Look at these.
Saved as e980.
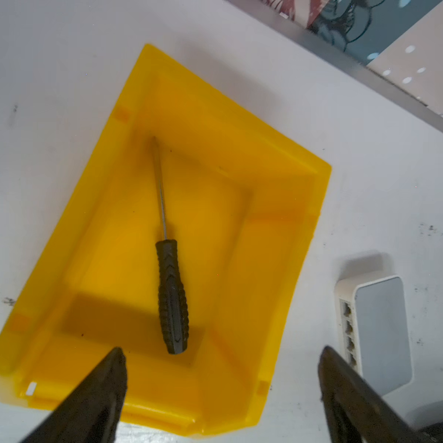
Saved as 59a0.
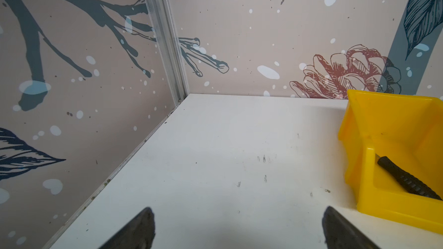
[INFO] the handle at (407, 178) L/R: Right
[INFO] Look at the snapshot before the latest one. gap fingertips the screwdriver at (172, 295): 8.4 centimetres
